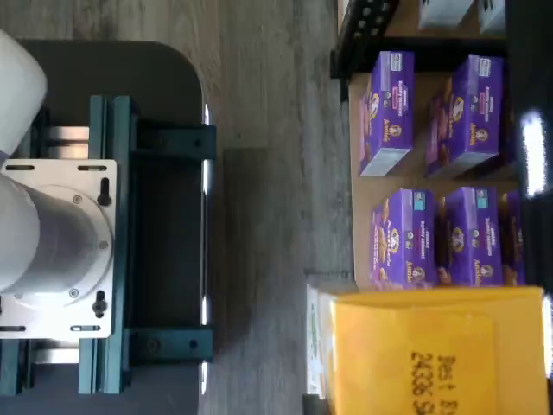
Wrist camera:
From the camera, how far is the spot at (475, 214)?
approx. 714 mm

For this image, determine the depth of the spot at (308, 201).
approx. 989 mm

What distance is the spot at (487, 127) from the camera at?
approx. 733 mm

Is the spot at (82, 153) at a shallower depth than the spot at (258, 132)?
yes

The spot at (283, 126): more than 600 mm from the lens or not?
yes

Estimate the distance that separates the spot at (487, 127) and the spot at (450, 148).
approx. 74 mm

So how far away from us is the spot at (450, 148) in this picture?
approx. 797 mm

